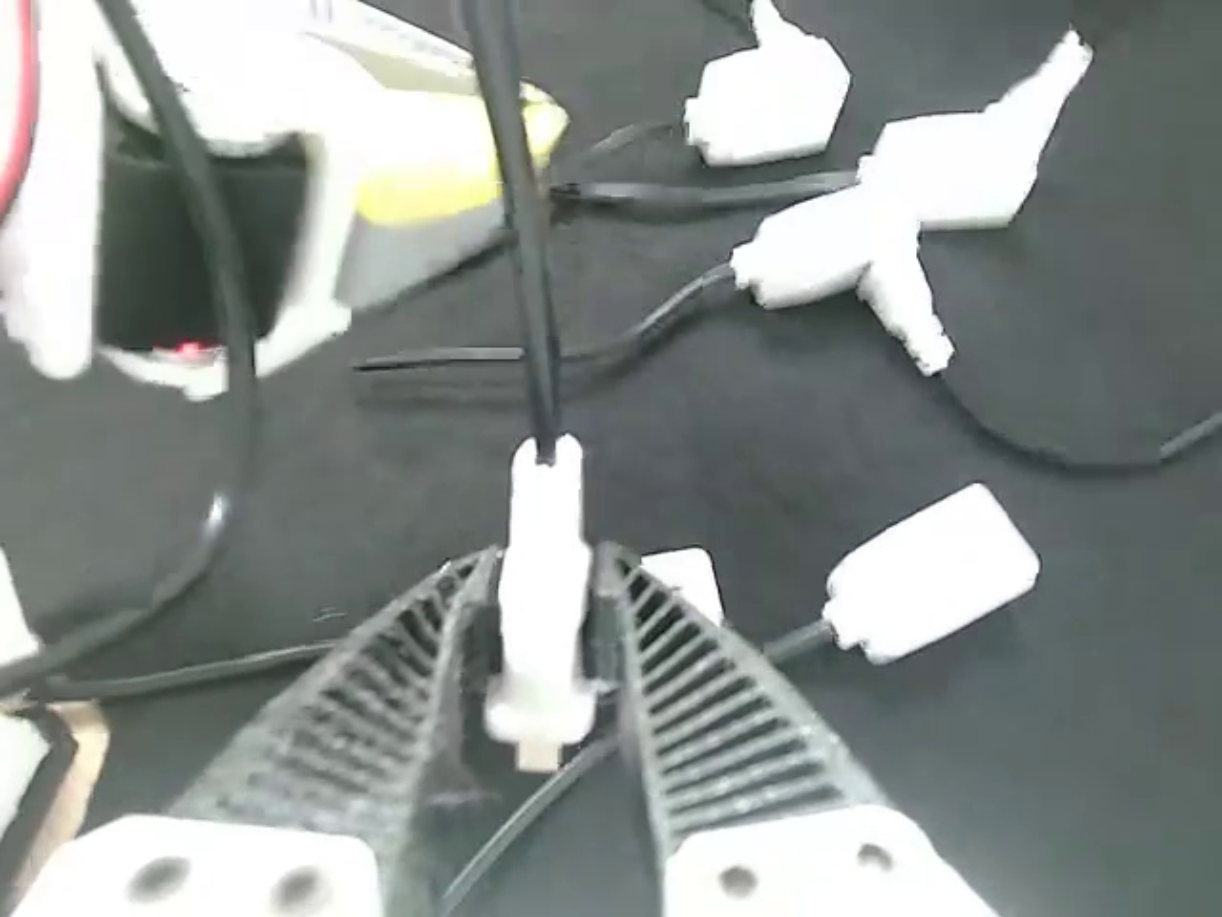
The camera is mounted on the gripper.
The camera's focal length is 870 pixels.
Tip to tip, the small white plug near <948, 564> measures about 5.6 cm.
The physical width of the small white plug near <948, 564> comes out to 3.1 cm.
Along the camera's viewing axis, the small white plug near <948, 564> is 23.2 cm out.
